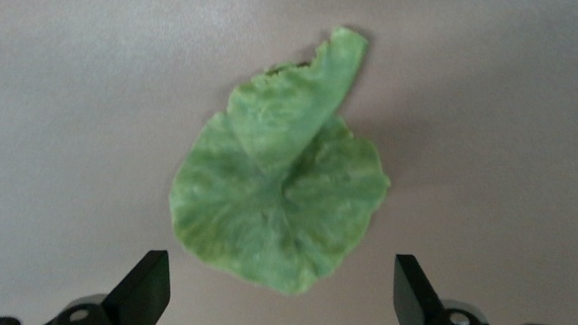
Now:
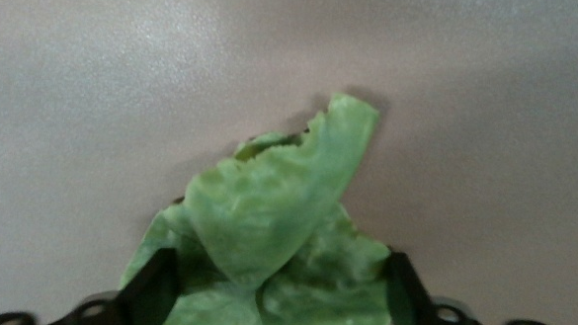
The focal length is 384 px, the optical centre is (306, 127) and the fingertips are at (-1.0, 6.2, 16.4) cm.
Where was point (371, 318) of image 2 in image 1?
[365, 202]
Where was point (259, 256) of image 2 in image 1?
[280, 148]
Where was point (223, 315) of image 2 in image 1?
[252, 203]
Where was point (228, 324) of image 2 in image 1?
[256, 210]
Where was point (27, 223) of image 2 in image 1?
[103, 135]
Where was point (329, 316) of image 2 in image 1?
[333, 201]
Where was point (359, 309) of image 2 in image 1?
[356, 196]
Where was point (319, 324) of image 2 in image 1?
[326, 207]
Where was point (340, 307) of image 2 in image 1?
[341, 194]
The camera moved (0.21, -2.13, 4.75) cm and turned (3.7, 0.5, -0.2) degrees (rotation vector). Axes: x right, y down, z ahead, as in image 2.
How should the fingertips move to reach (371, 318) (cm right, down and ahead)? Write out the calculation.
Same point in image 1: (365, 202)
Lens distortion: small
Without the rotation = (365, 202) rotated by (-3.7, -0.5, 0.2) degrees = (362, 228)
Parallax in y = 228 - 318 = -90 px
Pixels from centre = 228 - 127 = 101 px
Depth = (focal length * move down - pixels from centre * move ahead) / parallax = (384 * (-2.13) - 101 * 4.75) / (-90) = (-817.92 - 479.75) / (-90) = -1297.67 / (-90) = 14.4 cm
Right of the camera = (x - centre x) * depth / focal length = (371 - 306) * 14.4 / 384 = 2.4 cm
Down from the camera = (y - centre y) * depth / focal length = (318 - 127) * 14.4 / 384 = 7.2 cm
From the fingertips = (right, down, depth) - fingertips = (2.4, 7.2, 14.4) - (-1.0, 6.2, 16.4) = (3.4, 1.0, -2.0) cm
Between the fingers? maybe
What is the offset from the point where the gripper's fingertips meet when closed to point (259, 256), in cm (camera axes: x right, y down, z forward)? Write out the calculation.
Same point in image 1: (280, 148)
Lens distortion: small
Without the rotation = (280, 148) rotated by (-3.7, -0.5, 0.2) degrees = (276, 173)
Parallax in y = 173 - 256 = -83 px
Pixels from centre = 173 - 127 = 46 px
Depth = (focal length * move down - pixels from centre * move ahead) / parallax = (384 * (-2.13) - 46 * 4.75) / (-83) = (-817.92 - 218.5) / (-83) = -1036.42 / (-83) = 12.5 cm
Right of the camera = (x - centre x) * depth / focal length = (259 - 306) * 12.5 / 384 = -1.5 cm
Down from the camera = (y - centre y) * depth / focal length = (256 - 127) * 12.5 / 384 = 4.2 cm
From the fingertips = (right, down, depth) - fingertips = (-1.5, 4.2, 12.5) - (-1.0, 6.2, 16.4) = (-0.5, -2.0, -3.9) cm
Between the fingers? no
